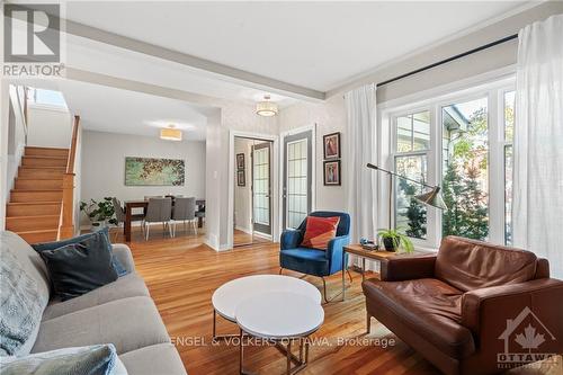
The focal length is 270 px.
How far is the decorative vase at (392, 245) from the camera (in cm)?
242.6
